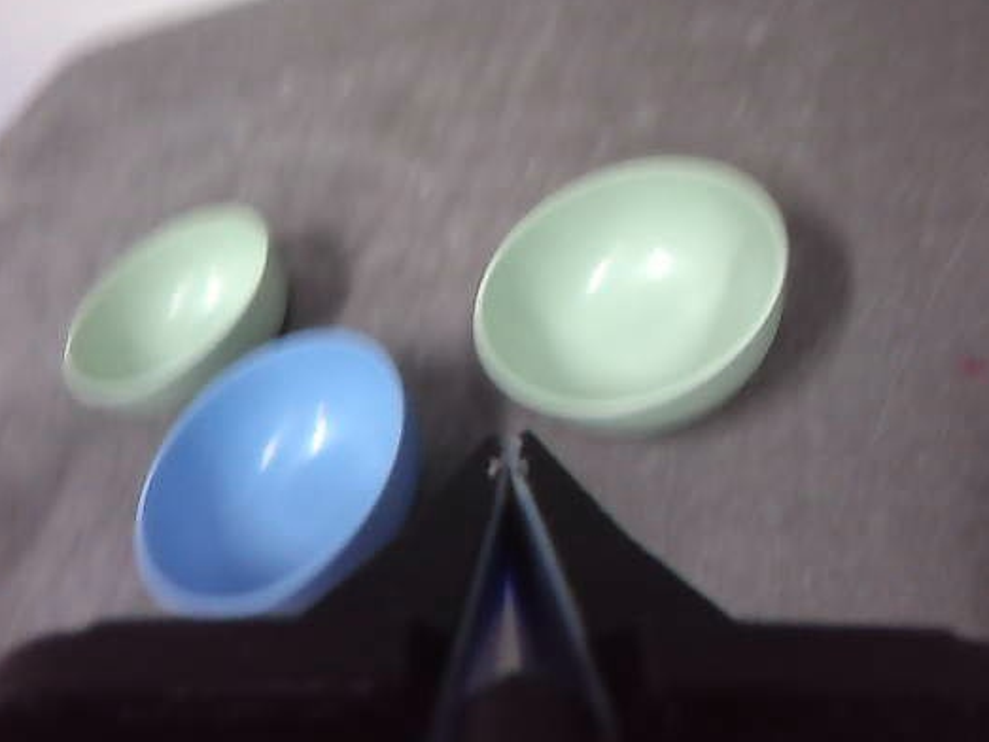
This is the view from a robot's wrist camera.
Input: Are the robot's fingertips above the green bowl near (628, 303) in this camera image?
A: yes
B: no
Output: B
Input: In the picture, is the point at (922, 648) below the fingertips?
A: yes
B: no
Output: A
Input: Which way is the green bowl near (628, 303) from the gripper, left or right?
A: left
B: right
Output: B
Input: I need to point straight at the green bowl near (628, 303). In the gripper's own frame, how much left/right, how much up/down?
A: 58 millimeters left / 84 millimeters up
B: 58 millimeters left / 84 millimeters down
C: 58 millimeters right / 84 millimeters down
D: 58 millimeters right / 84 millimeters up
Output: C
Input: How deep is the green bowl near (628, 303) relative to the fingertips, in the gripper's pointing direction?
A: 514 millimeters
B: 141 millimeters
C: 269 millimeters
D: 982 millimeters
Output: C
